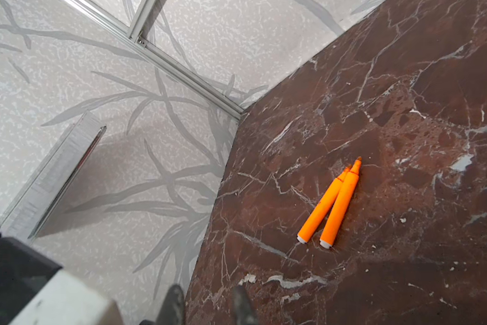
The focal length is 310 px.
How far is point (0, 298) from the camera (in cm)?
8.2
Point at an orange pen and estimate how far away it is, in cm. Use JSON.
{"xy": [351, 180], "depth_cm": 41.5}
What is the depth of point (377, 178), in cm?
39.4
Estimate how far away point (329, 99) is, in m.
0.577
